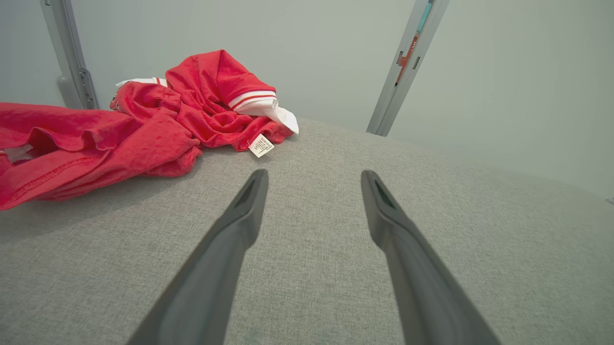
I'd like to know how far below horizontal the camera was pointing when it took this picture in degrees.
40°.
